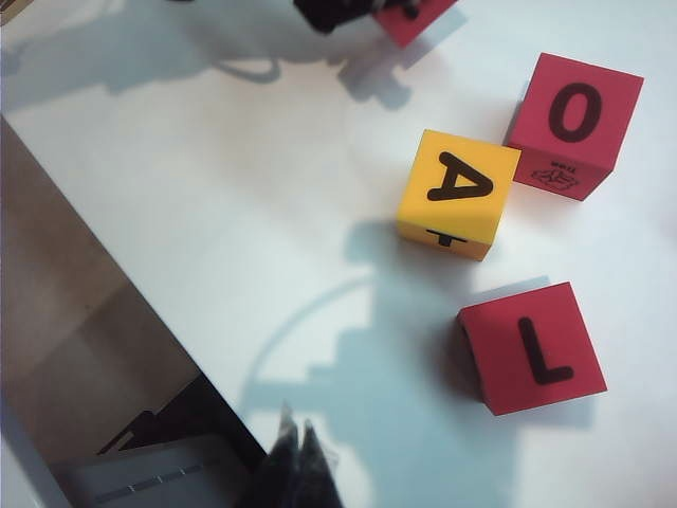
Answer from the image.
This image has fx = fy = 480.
To crop the yellow block located at (455, 196) out of the photo while keeping the red cube located at (403, 29), which edge should you trim from: top or bottom?
A) top B) bottom
=> B) bottom
After a horizontal flip of this frame, like a selfie preview, where would the pinkish-red block located at (577, 108) appear: left or right?
A) right B) left
=> B) left
If something were placed exactly halfway between the red cube located at (403, 29) and the pinkish-red block located at (577, 108), would it appear to the left of the red cube located at (403, 29)?
A) yes B) no
=> B) no
With scissors working up from the picture's bottom, which of the yellow block located at (455, 196) or the pinkish-red block located at (577, 108) do they reach first?
A) the yellow block B) the pinkish-red block
=> A) the yellow block
If a perception system reported the yellow block located at (455, 196)'s side relative to the gripper in the camera view with left and right swapped by a bug, which side would it report, left or right?
A) right B) left
=> B) left
